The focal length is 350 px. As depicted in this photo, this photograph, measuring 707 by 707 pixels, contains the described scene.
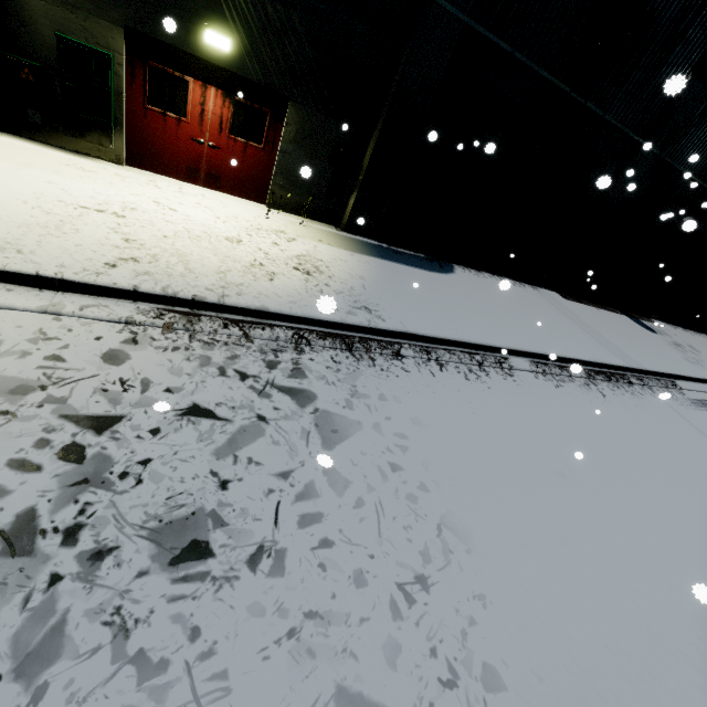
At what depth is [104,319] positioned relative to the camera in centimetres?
423

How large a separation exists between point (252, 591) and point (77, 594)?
1.13 m

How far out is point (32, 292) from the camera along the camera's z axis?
410 cm

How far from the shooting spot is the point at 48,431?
120 inches

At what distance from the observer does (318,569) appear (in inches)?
118

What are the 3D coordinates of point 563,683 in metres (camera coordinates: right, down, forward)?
(1.79, 2.80, 3.01)

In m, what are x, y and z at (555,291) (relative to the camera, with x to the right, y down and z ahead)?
(7.76, -2.40, 13.60)

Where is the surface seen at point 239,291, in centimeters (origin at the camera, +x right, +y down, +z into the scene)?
(-173, -95, 536)

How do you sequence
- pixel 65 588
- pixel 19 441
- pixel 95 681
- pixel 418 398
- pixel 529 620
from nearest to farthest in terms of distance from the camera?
pixel 95 681, pixel 65 588, pixel 19 441, pixel 529 620, pixel 418 398

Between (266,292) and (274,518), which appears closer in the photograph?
(274,518)

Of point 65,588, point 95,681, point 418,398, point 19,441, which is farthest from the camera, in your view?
point 418,398

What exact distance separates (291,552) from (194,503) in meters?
0.93

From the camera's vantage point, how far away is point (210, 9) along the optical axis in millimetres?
6328

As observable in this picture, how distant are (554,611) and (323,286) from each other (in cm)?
548

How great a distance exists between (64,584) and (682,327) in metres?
24.6

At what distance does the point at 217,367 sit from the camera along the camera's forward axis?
4348 millimetres

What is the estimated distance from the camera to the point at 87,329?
13.3ft

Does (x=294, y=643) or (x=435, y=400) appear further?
(x=435, y=400)

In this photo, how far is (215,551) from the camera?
2.81 meters

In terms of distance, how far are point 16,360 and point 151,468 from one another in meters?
1.82

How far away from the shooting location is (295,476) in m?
3.59

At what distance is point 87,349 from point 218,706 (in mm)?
3452

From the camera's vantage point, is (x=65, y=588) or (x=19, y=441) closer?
(x=65, y=588)
